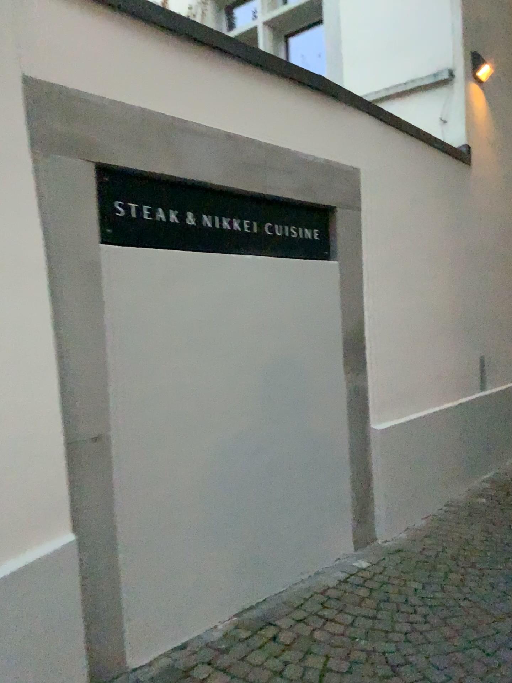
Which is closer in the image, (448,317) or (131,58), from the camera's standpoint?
(131,58)

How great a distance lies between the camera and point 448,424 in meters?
4.17

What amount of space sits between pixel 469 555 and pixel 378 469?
64 centimetres

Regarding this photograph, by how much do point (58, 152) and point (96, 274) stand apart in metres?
0.43

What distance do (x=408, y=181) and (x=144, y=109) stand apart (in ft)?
7.23

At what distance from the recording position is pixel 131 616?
210cm

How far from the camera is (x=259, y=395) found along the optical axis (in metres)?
2.63

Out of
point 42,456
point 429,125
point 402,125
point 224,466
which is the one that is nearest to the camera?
point 42,456

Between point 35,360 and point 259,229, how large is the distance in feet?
4.33

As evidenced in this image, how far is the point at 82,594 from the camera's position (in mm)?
1965

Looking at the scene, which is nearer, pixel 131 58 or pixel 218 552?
pixel 131 58

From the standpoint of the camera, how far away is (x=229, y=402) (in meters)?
2.49

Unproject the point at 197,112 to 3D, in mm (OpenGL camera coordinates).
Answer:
(-243, 937, -2389)

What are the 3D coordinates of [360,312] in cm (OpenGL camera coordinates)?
(60, 12, -324)

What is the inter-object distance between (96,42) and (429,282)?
2806 millimetres

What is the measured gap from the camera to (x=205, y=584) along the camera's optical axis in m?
2.37

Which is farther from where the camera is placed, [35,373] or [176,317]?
[176,317]

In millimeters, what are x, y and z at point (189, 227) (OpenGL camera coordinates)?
(-279, 456, -2408)

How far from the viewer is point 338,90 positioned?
313 centimetres

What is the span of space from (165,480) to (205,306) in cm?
73

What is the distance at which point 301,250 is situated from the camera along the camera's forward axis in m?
2.90

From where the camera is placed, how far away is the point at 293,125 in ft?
9.34

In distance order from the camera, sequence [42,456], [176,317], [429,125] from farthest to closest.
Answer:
[429,125]
[176,317]
[42,456]
